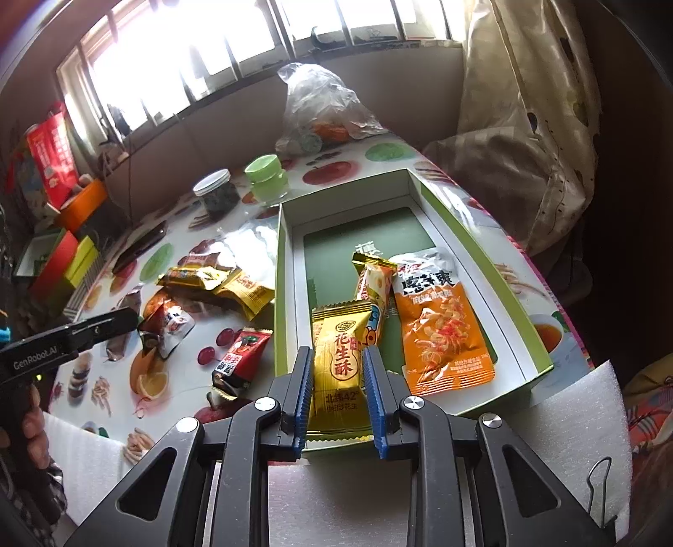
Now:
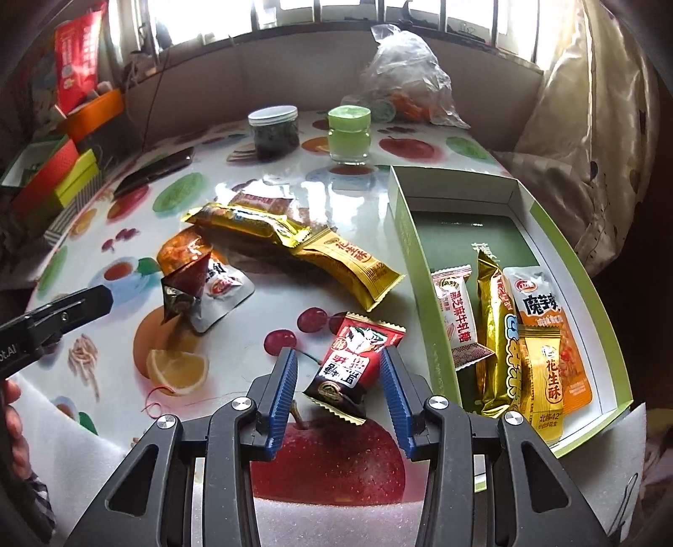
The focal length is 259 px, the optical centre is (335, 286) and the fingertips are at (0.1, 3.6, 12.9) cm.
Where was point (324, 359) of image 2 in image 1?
[221, 360]
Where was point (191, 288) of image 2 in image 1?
[156, 330]
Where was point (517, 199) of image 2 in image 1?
[412, 187]
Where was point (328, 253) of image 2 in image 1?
[229, 288]
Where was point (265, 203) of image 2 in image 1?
[202, 260]
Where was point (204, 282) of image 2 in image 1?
[164, 324]
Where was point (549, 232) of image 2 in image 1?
[438, 209]
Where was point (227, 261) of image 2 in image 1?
[182, 307]
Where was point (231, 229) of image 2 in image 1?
[181, 284]
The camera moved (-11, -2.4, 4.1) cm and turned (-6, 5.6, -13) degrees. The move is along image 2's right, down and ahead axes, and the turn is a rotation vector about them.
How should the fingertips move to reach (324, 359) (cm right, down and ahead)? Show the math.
Match in image 1: (221, 360)
Lens distortion: too large to triangulate
Estimated depth ~ 13.7 cm
Right of the camera = (x - centre x) * depth / focal length = (324 - 335) * 13.7 / 259 = -0.6 cm
Down from the camera = (y - centre y) * depth / focal length = (359 - 286) * 13.7 / 259 = 3.9 cm
From the fingertips = (right, down, depth) - fingertips = (-0.6, 3.9, 13.7) - (0.1, 3.6, 12.9) = (-0.7, 0.3, 0.8) cm
Between the fingers? maybe
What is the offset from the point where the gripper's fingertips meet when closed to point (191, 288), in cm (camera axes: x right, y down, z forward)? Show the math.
Match in image 1: (156, 330)
Lens distortion: too large to triangulate
Estimated depth ~ 15.9 cm
Right of the camera ~ -9.9 cm
Down from the camera ~ 0.2 cm
From the fingertips = (right, down, depth) - fingertips = (-9.9, 0.2, 15.9) - (0.1, 3.6, 12.9) = (-10.0, -3.4, 3.0) cm
Between the fingers? no
